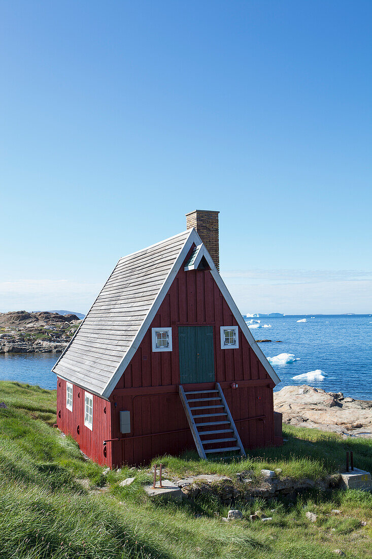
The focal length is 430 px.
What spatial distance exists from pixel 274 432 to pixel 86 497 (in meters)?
9.56

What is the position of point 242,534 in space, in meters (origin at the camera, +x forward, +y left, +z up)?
(8.81, -1.17, -5.24)

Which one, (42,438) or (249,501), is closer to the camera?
(249,501)

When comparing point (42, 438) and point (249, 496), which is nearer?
point (249, 496)

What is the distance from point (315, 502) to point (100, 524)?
7595 millimetres

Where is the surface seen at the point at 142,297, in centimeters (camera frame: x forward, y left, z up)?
(1534, 156, -63)

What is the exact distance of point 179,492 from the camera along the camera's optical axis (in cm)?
1048

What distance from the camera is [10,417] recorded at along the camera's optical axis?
58.0 feet

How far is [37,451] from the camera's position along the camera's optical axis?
13156 mm

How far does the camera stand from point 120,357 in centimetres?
1365

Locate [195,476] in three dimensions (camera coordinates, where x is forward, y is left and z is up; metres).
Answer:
(11.55, -0.25, -5.31)

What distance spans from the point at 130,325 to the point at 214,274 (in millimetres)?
3493

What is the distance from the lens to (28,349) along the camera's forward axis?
7694 cm

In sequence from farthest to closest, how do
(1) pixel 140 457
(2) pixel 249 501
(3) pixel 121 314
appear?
(3) pixel 121 314
(1) pixel 140 457
(2) pixel 249 501

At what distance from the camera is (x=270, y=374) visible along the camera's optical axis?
631 inches

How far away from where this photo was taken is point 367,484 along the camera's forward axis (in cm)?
1311

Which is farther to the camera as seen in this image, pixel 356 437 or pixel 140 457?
pixel 356 437

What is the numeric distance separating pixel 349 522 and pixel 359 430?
56.9 feet

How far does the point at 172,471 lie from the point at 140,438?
6.40 feet

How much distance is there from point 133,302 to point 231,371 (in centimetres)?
438

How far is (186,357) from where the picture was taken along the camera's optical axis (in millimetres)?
14703

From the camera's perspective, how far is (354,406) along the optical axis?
33.4m

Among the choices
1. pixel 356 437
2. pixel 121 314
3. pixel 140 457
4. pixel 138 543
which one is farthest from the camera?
pixel 356 437
